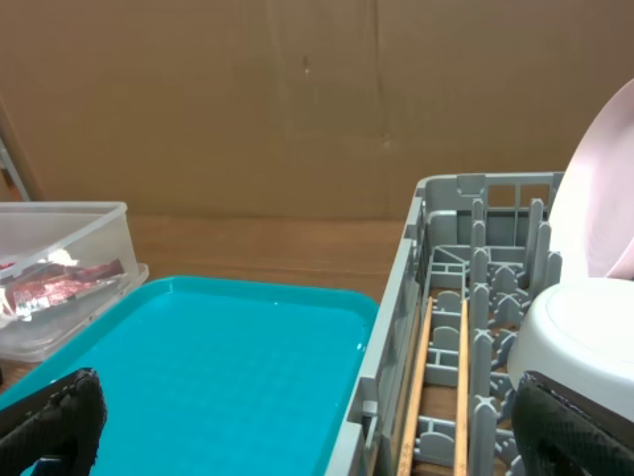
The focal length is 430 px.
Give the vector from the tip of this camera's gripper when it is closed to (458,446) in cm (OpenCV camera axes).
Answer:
(9.0, 9.4, 17.1)

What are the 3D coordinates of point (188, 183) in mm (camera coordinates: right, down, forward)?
(-224, -95, 739)

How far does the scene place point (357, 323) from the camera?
418 mm

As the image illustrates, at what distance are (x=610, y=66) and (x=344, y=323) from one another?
393 mm

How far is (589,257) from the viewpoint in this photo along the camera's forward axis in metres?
0.335

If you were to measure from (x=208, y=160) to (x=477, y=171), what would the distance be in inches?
16.34

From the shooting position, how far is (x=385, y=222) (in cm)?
62.6

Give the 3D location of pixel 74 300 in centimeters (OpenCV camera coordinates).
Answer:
(-26.6, 6.9, 46.2)

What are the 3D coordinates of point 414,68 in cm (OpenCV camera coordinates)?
(12.0, -20.9, 52.9)

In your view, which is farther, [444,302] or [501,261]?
[501,261]

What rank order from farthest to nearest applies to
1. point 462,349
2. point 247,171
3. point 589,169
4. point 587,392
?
point 247,171
point 589,169
point 462,349
point 587,392

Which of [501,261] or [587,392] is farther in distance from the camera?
[501,261]

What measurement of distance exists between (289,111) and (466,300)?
367 millimetres

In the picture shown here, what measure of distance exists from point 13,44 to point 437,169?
2.508 ft

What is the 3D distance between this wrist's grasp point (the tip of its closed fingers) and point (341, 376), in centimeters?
27.5

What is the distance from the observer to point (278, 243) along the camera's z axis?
61.3 cm

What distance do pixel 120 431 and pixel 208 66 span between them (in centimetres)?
50.1

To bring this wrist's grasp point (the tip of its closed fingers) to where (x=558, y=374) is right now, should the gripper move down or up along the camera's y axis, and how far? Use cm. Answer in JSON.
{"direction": "down", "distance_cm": 3.9}

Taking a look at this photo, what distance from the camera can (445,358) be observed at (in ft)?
1.134

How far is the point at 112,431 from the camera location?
330 mm

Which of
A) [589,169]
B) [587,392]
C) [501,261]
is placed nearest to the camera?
[587,392]

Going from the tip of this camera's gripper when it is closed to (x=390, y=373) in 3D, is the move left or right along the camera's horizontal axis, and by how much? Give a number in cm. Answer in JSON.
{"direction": "right", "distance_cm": 4.5}

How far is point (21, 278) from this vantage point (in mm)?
397

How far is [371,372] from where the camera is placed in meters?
0.219

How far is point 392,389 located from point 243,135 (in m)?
0.497

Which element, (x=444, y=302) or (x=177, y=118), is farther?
(x=177, y=118)

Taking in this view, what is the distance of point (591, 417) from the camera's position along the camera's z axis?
7.2 centimetres
